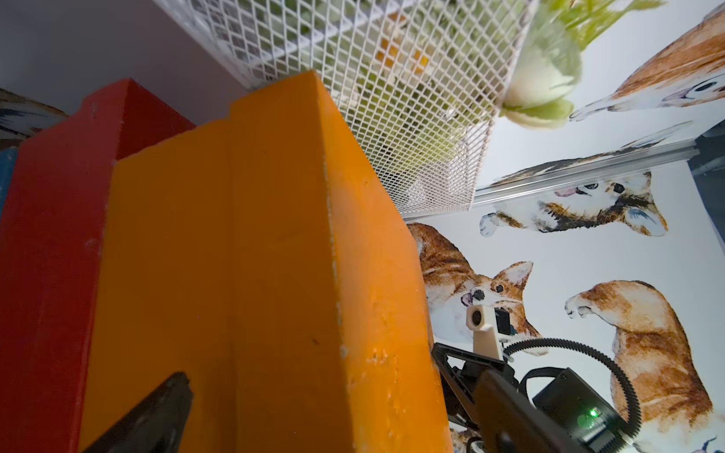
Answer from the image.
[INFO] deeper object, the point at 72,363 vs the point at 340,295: The point at 72,363.
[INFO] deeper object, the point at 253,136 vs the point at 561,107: The point at 561,107.
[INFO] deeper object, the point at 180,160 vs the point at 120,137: The point at 120,137.
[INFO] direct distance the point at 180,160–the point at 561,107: 6.8 inches.
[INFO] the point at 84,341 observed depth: 4.7 inches.
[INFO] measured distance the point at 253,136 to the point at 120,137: 3.7 inches.
